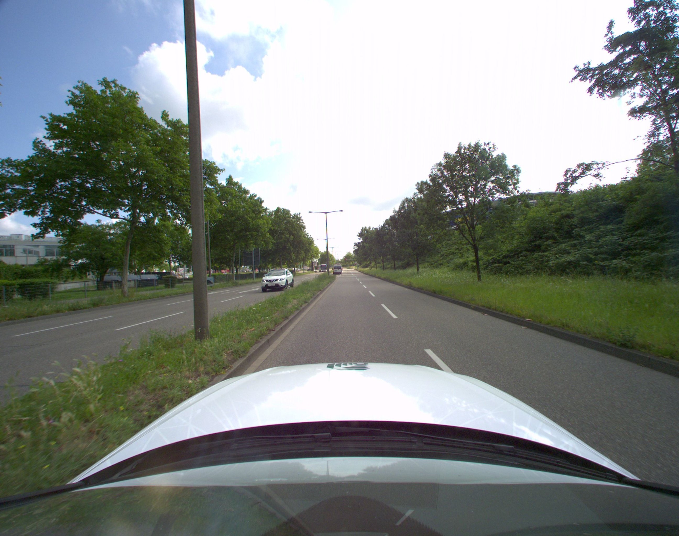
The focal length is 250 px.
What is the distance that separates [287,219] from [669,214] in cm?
5330

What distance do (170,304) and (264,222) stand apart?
20.5 meters

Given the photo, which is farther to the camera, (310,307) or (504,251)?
(504,251)

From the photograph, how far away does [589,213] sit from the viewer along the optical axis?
53.3ft

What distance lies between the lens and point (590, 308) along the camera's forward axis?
21.6ft

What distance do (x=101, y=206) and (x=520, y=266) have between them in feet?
86.6

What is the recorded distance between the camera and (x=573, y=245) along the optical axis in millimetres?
15226

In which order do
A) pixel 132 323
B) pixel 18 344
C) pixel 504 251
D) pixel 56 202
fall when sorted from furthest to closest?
pixel 504 251 → pixel 56 202 → pixel 132 323 → pixel 18 344

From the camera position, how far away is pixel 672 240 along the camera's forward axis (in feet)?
31.9

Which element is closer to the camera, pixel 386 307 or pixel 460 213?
pixel 386 307

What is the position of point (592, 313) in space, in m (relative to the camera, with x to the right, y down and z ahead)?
(6.03, 1.13, 6.16)

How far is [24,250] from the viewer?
58.6 metres

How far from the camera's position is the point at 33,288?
746 inches

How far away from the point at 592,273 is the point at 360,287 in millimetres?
13025

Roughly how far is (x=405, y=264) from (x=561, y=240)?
33775 mm

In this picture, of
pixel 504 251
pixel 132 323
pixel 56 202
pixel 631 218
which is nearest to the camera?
pixel 132 323

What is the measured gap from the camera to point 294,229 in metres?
54.7

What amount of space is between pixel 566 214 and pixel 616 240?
6.19 m

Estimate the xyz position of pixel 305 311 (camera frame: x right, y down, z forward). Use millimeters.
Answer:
(-1371, 1573, 9059)

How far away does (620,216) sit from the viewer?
43.9 ft

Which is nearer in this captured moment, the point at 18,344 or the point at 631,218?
the point at 18,344

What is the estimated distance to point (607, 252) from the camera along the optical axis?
12045mm

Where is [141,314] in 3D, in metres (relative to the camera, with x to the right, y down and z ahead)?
(-8.20, 1.92, 10.26)
